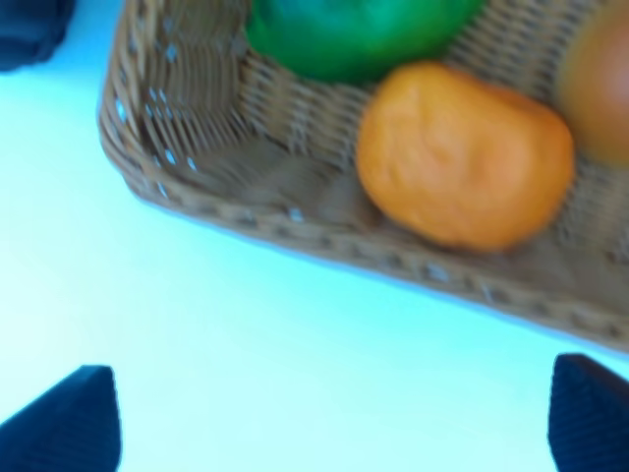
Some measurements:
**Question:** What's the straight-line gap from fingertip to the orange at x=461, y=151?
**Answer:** That's about 0.104 meters.

